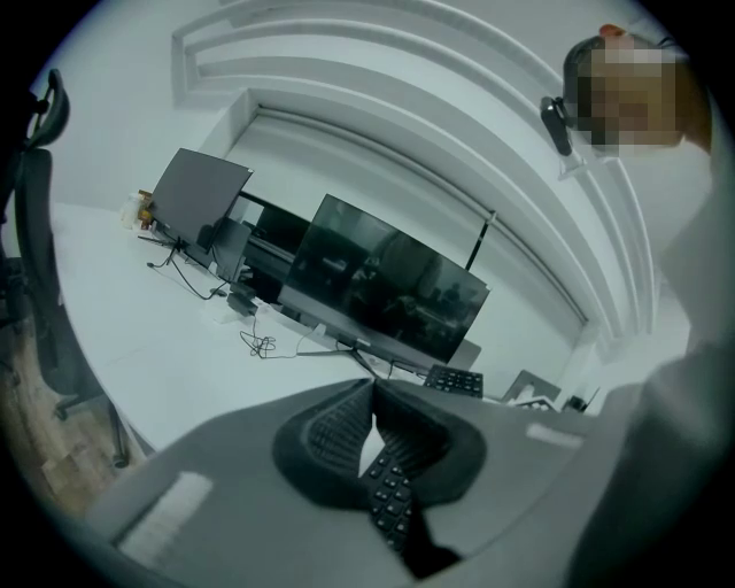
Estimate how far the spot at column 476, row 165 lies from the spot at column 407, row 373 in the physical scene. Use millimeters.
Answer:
1089 millimeters
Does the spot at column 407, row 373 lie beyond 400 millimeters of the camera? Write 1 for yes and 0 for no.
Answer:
1
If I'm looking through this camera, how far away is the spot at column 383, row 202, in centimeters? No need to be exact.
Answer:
90 centimeters
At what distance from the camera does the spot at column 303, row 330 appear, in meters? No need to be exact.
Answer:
0.63 meters
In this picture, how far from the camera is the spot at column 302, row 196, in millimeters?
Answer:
872 millimeters
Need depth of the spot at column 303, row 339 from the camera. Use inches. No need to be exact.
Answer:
22 inches
